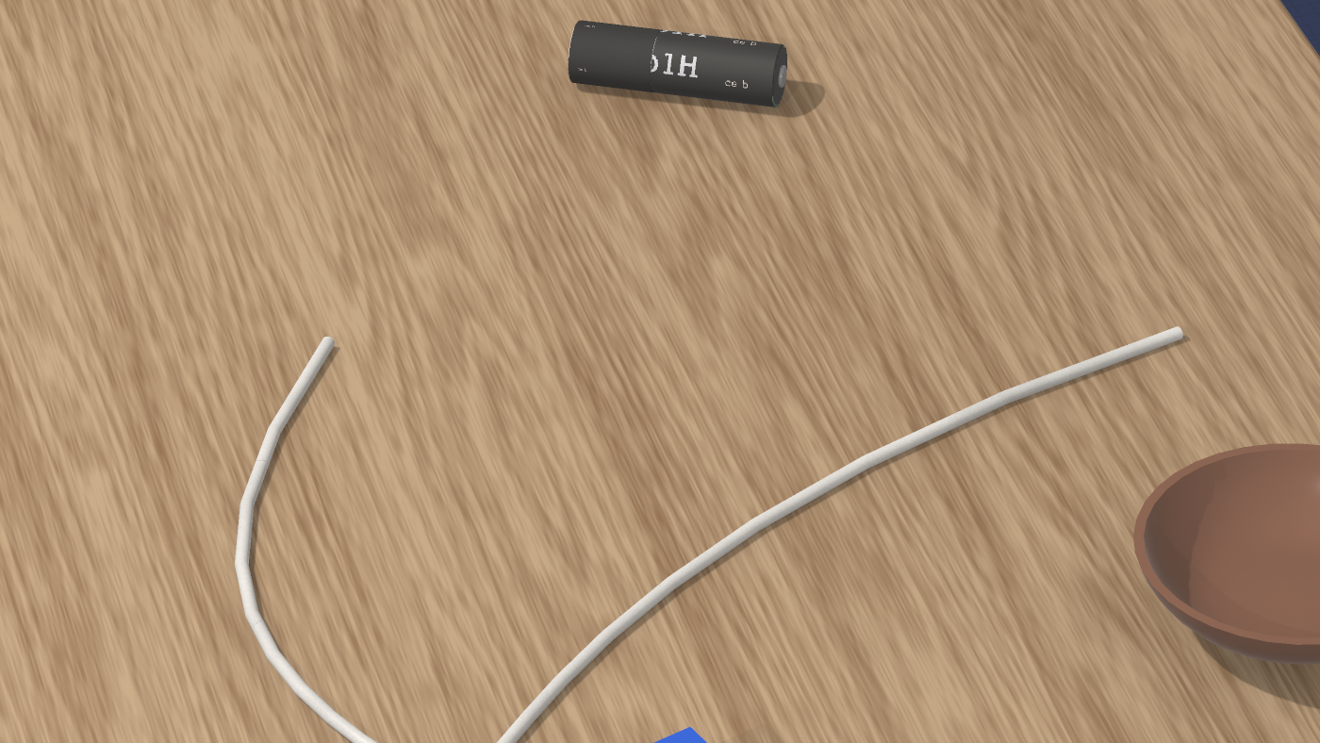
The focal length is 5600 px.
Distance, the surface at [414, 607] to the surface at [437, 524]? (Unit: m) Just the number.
0.04
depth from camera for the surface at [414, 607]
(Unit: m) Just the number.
1.64
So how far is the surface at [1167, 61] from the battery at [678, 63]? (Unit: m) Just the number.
0.16
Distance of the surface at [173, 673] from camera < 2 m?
Yes.
